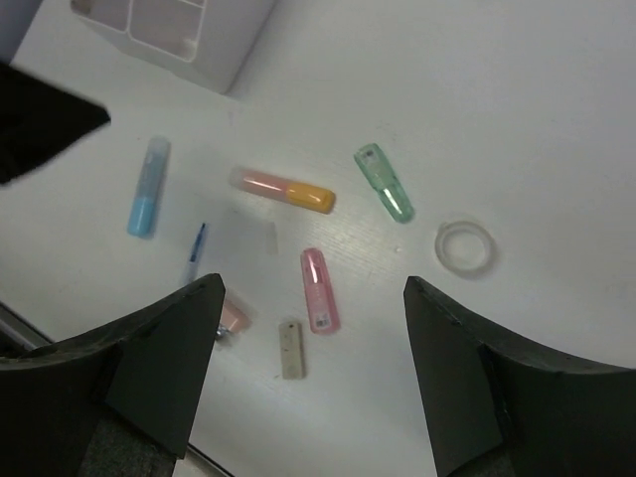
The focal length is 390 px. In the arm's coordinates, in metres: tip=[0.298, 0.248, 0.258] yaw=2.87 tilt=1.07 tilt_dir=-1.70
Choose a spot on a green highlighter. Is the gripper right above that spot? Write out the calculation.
Green highlighter: pixel (372, 161)
Where the gripper would land: (386, 298)
Error right in the image ≈ -0.009 m
Error up in the image ≈ 0.134 m
Image right, in the arm's axes = (cos(yaw), sin(yaw)) = (cos(2.87), sin(2.87)) = (-0.963, 0.268)
Image up, in the arm's axes = (-sin(yaw), cos(yaw)) = (-0.268, -0.963)
Move = error right × image right + error up × image up = -0.009 × (-0.963, 0.268) + 0.134 × (-0.268, -0.963) = (-0.027, -0.131) m
Goal = tip + move = (0.298, 0.248) + (-0.027, -0.131) = (0.271, 0.117) m
Distance to move = √((-0.027)² + (-0.131)²) = 0.134 m
Lined up (within 0.02 m)? 0.134 ≥ 0.02, so no
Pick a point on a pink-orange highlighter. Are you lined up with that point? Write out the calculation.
Pink-orange highlighter: pixel (319, 292)
Where the gripper would land: (386, 298)
Error right in the image ≈ -0.064 m
Error up in the image ≈ 0.006 m
Image right, in the arm's axes = (cos(yaw), sin(yaw)) = (cos(2.87), sin(2.87)) = (-0.963, 0.268)
Image up, in the arm's axes = (-sin(yaw), cos(yaw)) = (-0.268, -0.963)
Move = error right × image right + error up × image up = -0.064 × (-0.963, 0.268) + 0.006 × (-0.268, -0.963) = (0.060, -0.023) m
Goal = tip + move = (0.298, 0.248) + (0.060, -0.023) = (0.358, 0.225) m
Distance to move = √(0.060² + (-0.023)²) = 0.064 m
Lined up (within 0.02 m)? 0.064 ≥ 0.02, so no
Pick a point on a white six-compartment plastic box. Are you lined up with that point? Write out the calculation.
White six-compartment plastic box: pixel (200, 39)
Where the gripper would land: (386, 298)
Error right in the image ≈ -0.162 m
Error up in the image ≈ 0.248 m
Image right, in the arm's axes = (cos(yaw), sin(yaw)) = (cos(2.87), sin(2.87)) = (-0.963, 0.268)
Image up, in the arm's axes = (-sin(yaw), cos(yaw)) = (-0.268, -0.963)
Move = error right × image right + error up × image up = -0.162 × (-0.963, 0.268) + 0.248 × (-0.268, -0.963) = (0.090, -0.282) m
Goal = tip + move = (0.298, 0.248) + (0.090, -0.282) = (0.388, -0.034) m
Distance to move = √(0.090² + (-0.282)²) = 0.296 m
Lined up (within 0.02 m)? 0.296 ≥ 0.02, so no
